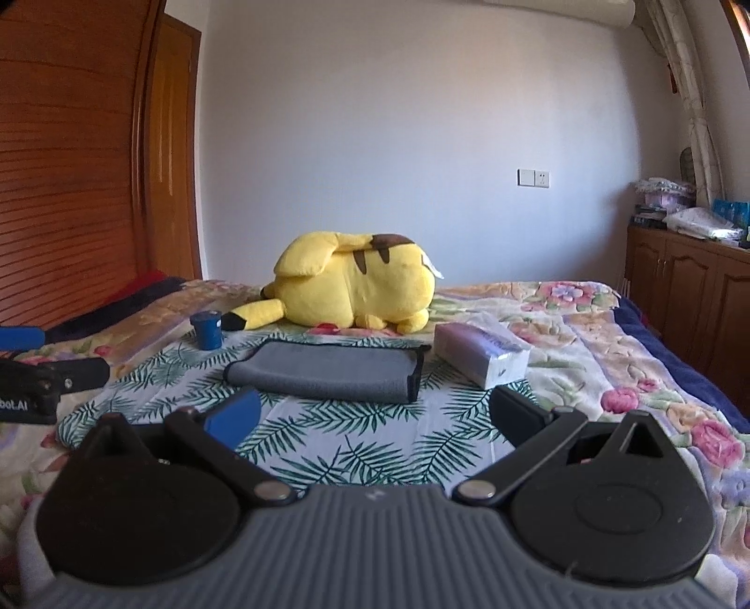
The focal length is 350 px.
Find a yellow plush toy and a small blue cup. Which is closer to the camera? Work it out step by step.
Yellow plush toy: pixel (371, 282), depth ~ 73.5 cm
Small blue cup: pixel (206, 322), depth ~ 57.6 cm
Depths: 57.6 < 73.5
Answer: small blue cup
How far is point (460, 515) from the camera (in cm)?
4.9
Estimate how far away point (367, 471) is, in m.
0.316
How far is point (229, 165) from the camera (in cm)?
169.3
